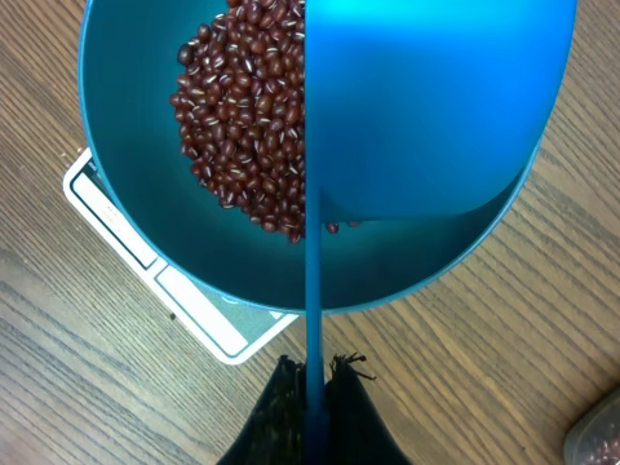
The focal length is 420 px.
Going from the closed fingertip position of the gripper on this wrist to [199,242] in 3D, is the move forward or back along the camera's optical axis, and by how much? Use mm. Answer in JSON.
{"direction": "forward", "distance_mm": 84}

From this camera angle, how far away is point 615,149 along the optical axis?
23.4 cm

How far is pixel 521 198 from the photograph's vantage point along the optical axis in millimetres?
241

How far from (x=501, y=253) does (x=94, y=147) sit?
21.8cm

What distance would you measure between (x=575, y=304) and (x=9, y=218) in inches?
13.97

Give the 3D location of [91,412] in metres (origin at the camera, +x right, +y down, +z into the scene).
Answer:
(-0.144, 0.119, 0.281)

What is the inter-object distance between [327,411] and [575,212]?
9.15 inches

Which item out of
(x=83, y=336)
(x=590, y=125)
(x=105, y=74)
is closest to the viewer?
(x=105, y=74)

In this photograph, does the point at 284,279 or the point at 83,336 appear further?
the point at 83,336

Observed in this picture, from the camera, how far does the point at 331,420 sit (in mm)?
69

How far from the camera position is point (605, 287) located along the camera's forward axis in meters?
0.243

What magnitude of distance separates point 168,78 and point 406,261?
13.6 centimetres

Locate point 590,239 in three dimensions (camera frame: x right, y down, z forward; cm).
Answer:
(16.7, 0.4, 24.0)

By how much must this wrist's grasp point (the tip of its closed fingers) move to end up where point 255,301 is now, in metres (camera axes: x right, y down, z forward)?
(-0.024, -0.009, 0.060)

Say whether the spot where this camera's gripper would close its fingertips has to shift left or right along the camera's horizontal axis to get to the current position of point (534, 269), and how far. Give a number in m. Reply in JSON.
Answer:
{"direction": "right", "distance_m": 0.131}

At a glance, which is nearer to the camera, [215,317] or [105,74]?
[105,74]

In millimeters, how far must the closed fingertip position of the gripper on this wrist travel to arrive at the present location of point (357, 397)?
24

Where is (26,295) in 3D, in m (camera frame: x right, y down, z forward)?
(-0.182, 0.040, 0.275)

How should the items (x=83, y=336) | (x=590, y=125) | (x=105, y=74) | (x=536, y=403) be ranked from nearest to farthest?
(x=105, y=74) < (x=590, y=125) < (x=536, y=403) < (x=83, y=336)

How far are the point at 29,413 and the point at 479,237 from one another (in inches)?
12.10

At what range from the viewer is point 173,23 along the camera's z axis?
18.7 cm

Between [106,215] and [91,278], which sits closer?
[106,215]

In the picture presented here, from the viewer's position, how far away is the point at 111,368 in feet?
0.905

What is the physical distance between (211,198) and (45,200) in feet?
0.439

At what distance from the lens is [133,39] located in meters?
0.172

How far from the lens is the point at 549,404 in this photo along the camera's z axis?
254 mm

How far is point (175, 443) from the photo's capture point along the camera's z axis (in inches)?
10.95
